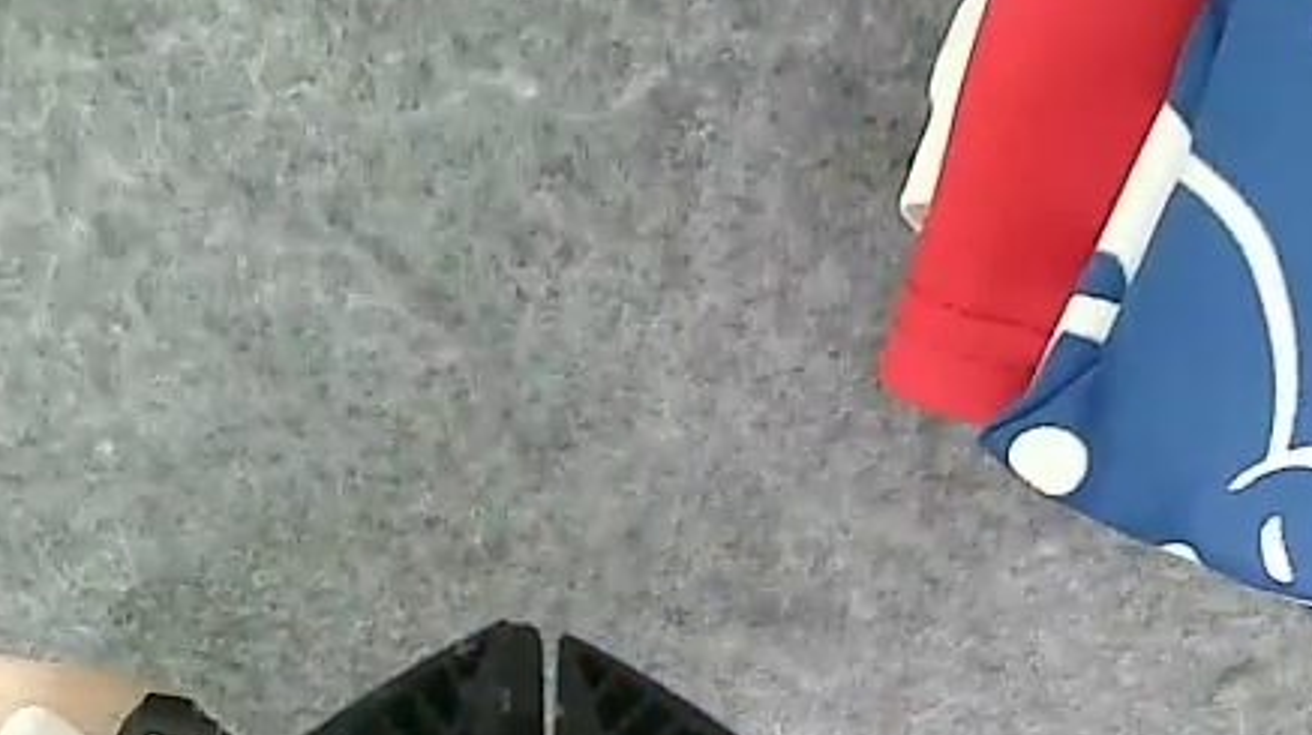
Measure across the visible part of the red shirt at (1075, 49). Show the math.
Real span ≈ 2.5 cm
Edge pixels: (986, 17), (1166, 83)
Span in the image = √((1166 − 986)² + (83 − 17)²) = 192 px
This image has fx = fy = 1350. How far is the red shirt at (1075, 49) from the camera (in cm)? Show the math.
Depth = focal length × real span / span in the image = 1350 × 2.5 / 192 = 17.6 cm
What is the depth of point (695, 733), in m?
0.117
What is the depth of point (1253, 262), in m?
0.166
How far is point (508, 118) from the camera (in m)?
0.210
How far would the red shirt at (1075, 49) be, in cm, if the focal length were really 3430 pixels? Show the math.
Depth = focal length × real span / span in the image = 3430 × 2.5 / 192 = 44.7 cm
